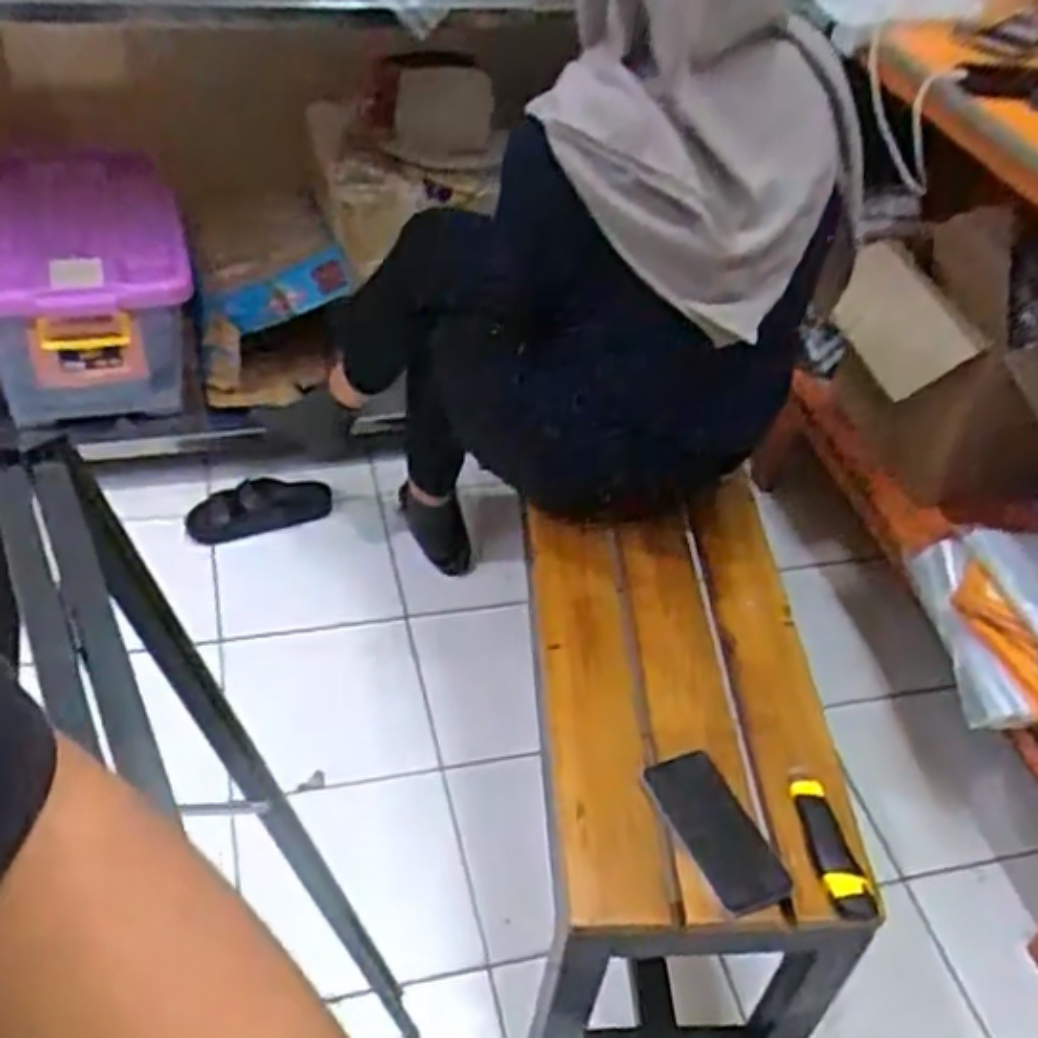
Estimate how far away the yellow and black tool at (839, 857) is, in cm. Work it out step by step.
Edges: (793, 778), (866, 921)
Real size across the line of sight ≈ 14.6 cm
Size in the image = √((866 - 793)² + (921 - 778)²) = 161 px
Focal length ≈ 1080 px
Distance from the camera = focal length × real size / size in the image = 1080 × 14.6 / 161 = 97.9 cm
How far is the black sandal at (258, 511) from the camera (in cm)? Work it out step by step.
Edges: (184, 525), (331, 489)
Real size across the line of sight ≈ 25.6 cm
Size in the image = √((331 - 184)² + (525 - 489)²) = 151 px
Distance from the camera = focal length × real size / size in the image = 1080 × 25.6 / 151 = 183.1 cm
